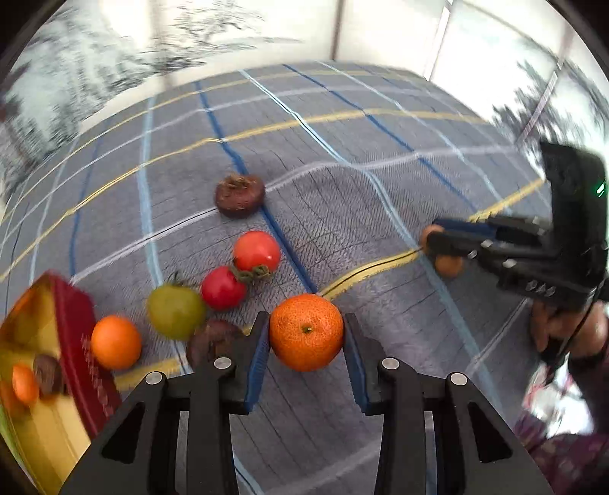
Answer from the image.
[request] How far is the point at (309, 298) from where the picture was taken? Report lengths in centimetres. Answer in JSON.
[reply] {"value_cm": 11.6}
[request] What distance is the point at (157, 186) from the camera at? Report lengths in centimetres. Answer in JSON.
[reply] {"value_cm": 20.0}
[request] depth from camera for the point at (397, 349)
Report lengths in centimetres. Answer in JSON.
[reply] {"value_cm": 12.7}
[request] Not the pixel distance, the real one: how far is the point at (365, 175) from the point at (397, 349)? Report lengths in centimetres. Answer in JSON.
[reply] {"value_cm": 15.3}
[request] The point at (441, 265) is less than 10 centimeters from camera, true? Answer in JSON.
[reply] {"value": false}
